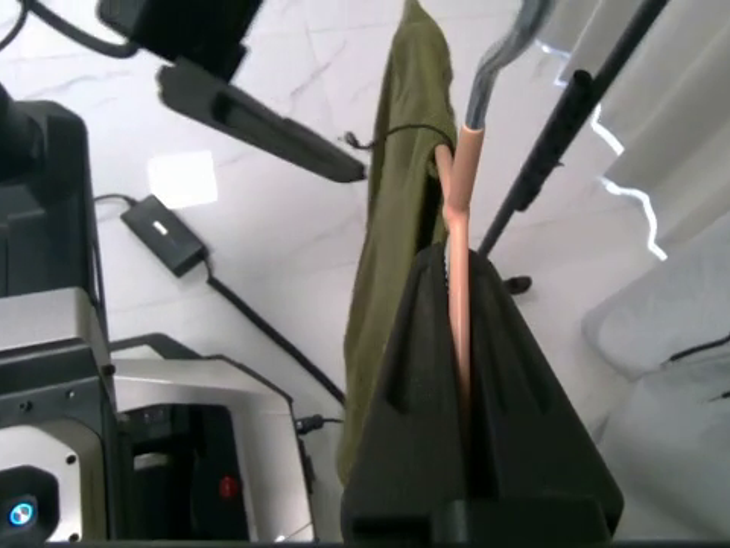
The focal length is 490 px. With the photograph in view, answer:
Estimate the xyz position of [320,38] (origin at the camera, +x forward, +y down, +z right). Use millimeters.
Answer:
(1635, -769, -145)

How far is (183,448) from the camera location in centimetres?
86.6

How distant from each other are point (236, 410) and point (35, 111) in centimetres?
53.7

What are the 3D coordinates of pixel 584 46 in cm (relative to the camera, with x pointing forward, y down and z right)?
(139.7, -66.8, 64.5)

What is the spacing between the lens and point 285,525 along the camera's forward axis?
31.39 inches

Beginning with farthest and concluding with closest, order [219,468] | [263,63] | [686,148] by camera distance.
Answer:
[263,63], [686,148], [219,468]

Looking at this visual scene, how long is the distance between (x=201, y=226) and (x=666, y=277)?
1054 millimetres

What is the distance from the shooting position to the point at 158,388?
2.843 feet

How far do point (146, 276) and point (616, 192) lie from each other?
1.314 metres

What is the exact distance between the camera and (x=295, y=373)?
1.154 meters

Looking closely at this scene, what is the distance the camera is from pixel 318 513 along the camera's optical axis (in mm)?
1029

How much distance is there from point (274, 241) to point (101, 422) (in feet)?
2.878

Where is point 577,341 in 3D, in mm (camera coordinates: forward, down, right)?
(1242, 177, 552)

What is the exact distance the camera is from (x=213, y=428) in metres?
0.853

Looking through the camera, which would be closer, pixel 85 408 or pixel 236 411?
pixel 85 408

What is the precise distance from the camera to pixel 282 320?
3.975ft

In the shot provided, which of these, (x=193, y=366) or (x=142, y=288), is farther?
(x=142, y=288)

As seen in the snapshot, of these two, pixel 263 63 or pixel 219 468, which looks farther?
pixel 263 63

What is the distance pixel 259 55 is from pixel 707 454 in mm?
1565

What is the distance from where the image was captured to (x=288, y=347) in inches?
45.98

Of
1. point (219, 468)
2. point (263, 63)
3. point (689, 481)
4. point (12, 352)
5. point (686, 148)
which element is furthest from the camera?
point (263, 63)

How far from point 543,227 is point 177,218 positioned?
3.180ft

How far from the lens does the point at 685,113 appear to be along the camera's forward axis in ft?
3.659
